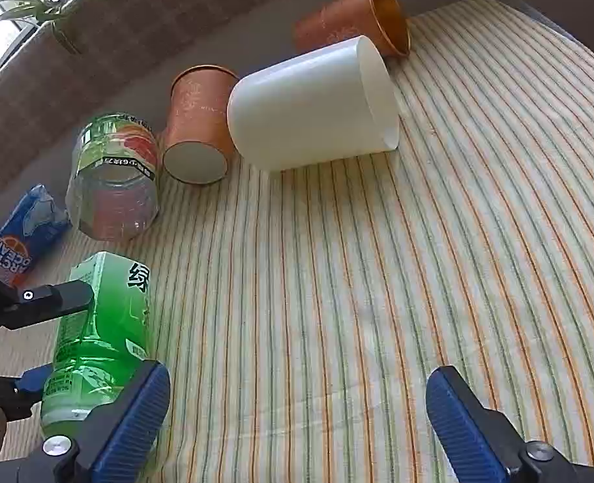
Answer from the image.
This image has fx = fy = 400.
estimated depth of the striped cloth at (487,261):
17.6cm.
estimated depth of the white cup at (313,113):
22.0cm.
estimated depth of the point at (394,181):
23.3cm.
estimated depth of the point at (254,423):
18.2cm.
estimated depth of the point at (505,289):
16.4cm.
